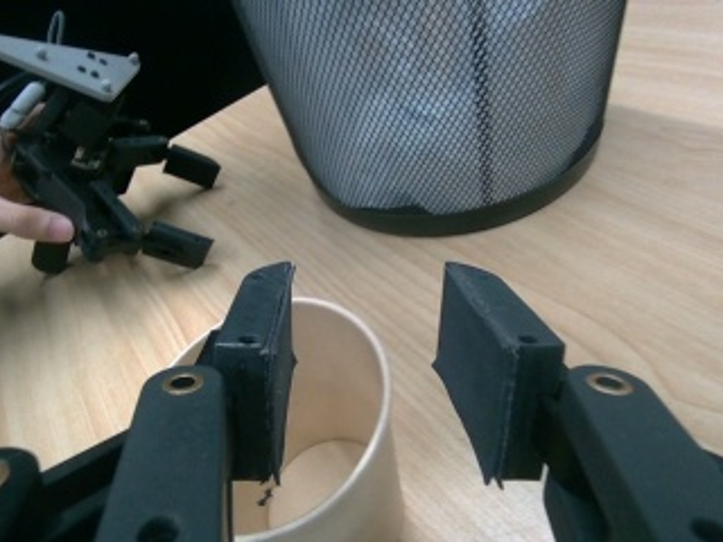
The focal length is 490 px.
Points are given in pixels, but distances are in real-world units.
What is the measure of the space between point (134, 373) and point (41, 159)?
0.464ft

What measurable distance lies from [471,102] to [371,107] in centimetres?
4.7

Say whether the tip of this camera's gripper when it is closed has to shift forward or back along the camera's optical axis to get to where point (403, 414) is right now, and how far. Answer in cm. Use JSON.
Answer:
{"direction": "forward", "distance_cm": 10.1}

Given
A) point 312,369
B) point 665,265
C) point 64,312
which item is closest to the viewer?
point 312,369

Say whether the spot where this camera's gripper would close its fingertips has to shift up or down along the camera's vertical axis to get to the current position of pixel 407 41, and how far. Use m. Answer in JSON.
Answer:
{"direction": "up", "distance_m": 0.104}

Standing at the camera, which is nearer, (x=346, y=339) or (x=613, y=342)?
(x=346, y=339)

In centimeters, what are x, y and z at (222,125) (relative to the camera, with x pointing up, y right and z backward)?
(14.6, -13.9, -48.2)

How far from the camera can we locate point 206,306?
0.29 meters

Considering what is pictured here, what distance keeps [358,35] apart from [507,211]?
0.12 m

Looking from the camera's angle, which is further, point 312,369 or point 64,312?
point 64,312

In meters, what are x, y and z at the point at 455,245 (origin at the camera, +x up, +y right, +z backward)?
(0.014, 0.052, -0.280)

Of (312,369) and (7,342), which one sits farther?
(7,342)

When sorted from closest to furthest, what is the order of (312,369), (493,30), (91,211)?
(312,369)
(493,30)
(91,211)

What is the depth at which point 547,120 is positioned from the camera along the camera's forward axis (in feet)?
0.80

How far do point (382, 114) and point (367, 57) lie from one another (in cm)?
2.9

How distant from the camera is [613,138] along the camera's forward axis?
31.2cm

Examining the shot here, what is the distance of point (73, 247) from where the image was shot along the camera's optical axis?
383 mm

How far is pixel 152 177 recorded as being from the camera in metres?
0.43

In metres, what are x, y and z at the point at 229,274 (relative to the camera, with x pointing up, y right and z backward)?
(-0.002, -0.085, -0.310)

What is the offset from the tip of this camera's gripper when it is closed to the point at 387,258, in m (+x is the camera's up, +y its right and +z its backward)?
(0.014, 0.014, -0.173)

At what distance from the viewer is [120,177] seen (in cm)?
35.8

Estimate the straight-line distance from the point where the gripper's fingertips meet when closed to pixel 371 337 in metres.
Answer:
0.03

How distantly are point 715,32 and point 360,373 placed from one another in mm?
384

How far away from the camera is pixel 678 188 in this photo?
0.885 ft

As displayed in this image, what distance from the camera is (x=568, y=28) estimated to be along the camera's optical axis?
21.6 centimetres

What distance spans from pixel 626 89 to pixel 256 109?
32.1 cm

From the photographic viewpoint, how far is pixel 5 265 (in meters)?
0.39
